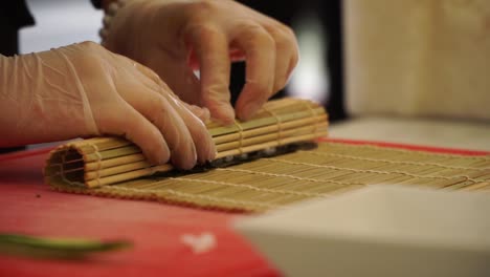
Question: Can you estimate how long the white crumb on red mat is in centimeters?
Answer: 2.6 cm.

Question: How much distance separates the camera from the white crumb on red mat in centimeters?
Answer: 93.1 cm.

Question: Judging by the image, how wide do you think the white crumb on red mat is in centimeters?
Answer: 1.5 cm.

